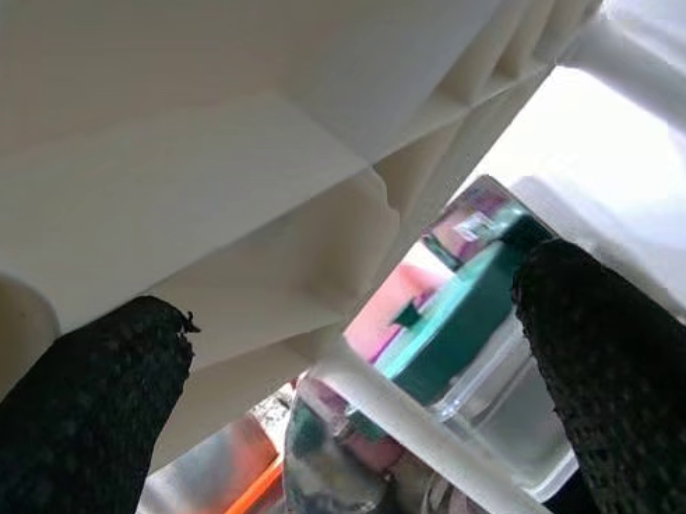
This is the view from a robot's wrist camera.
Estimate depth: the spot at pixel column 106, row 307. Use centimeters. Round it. 8 cm
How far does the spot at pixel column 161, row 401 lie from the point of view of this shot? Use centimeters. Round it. 9 cm
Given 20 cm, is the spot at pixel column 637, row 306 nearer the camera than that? Yes
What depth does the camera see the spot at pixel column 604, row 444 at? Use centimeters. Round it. 8 cm
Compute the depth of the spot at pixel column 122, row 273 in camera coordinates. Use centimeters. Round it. 9 cm
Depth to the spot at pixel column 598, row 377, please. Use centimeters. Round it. 8 cm
